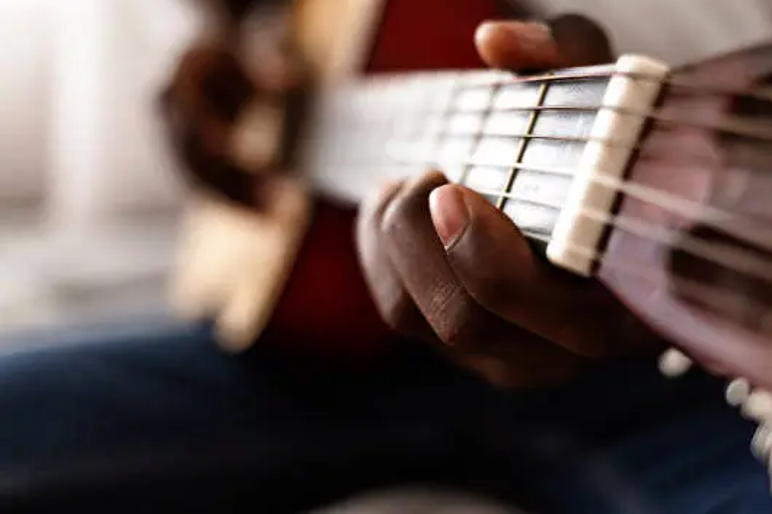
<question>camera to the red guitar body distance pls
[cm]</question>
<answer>75.8 cm</answer>
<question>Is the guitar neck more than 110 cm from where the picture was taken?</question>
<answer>no</answer>
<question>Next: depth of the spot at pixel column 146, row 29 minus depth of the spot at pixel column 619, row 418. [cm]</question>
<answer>32.4 cm</answer>
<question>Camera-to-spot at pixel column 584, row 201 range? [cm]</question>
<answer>45.7 cm</answer>
